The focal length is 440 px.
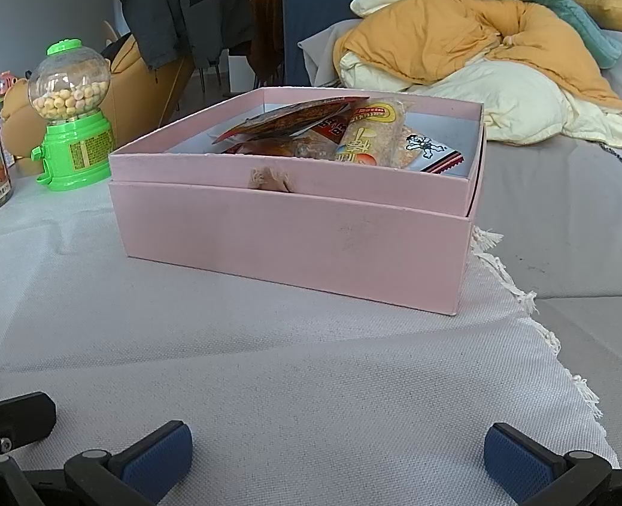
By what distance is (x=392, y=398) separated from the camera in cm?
16.1

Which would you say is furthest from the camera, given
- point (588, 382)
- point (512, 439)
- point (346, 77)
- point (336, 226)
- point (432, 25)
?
point (346, 77)

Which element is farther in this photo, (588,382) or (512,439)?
(588,382)

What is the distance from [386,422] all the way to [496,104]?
27.32 inches

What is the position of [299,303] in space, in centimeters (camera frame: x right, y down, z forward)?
(-0.6, 2.4, 21.7)

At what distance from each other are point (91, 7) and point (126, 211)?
4.740 metres

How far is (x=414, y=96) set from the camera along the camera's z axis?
1.138 feet

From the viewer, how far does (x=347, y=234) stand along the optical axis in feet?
0.663

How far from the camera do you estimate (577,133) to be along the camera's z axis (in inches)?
29.63

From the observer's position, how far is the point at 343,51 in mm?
1036

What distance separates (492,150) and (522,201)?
0.559ft

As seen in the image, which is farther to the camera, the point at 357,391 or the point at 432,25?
the point at 432,25

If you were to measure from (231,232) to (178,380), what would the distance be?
0.083m

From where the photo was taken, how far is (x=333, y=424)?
0.499ft

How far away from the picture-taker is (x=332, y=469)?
13.5cm

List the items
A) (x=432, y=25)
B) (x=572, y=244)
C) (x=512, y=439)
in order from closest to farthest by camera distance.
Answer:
(x=512, y=439), (x=572, y=244), (x=432, y=25)

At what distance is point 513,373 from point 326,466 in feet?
0.292

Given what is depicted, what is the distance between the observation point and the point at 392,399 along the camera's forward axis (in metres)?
0.161

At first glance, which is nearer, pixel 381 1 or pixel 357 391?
pixel 357 391

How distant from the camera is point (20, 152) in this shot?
4.787 ft

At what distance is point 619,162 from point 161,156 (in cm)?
78.1

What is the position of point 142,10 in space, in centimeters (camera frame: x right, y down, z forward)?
(-53.1, -77.8, 118.7)

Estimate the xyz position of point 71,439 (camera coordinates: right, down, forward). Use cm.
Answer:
(-9.5, 6.9, 14.5)
